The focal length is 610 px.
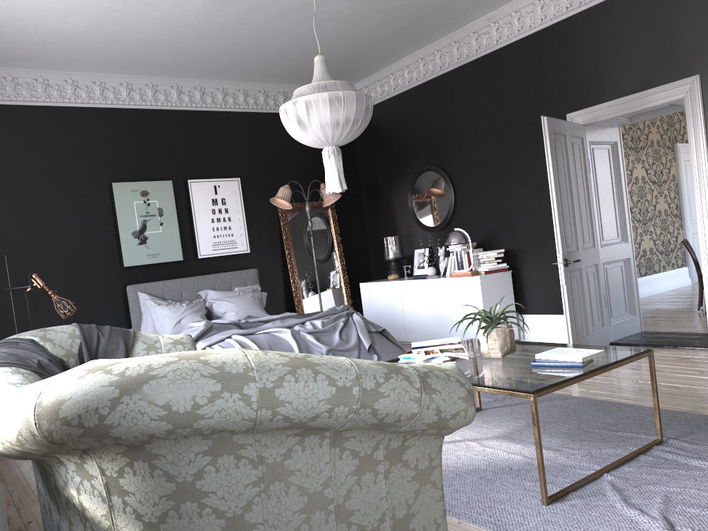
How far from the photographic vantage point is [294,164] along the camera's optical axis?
9.14 metres

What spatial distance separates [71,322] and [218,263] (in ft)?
6.56

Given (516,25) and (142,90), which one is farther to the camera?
(142,90)

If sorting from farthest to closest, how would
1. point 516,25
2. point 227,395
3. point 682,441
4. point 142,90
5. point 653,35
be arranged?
point 142,90
point 516,25
point 653,35
point 682,441
point 227,395

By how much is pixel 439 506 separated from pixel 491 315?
6.63 ft

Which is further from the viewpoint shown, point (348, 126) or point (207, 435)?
point (348, 126)

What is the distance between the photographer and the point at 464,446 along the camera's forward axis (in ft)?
13.0

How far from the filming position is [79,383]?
1.53m

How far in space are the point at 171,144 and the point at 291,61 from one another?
1.92 metres

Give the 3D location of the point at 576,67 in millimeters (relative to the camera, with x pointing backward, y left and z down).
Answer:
(-6488, -2360, -2226)

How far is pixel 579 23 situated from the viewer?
6399mm

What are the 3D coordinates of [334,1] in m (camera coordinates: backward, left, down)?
(-6.27, 0.19, -2.82)

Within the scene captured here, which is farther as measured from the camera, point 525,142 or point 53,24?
point 525,142

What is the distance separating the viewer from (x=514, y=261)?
7.51 metres

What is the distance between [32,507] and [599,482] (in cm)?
341

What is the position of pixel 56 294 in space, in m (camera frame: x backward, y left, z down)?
(-6.51, 3.16, 0.18)

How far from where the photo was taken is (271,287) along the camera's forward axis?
8.83m

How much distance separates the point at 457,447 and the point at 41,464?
8.16 feet

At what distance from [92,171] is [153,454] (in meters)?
6.66

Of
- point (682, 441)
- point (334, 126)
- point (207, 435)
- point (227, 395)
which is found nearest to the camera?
point (227, 395)

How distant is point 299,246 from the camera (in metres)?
9.04

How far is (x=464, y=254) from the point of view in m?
7.71

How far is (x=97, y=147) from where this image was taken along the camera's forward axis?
7.54m
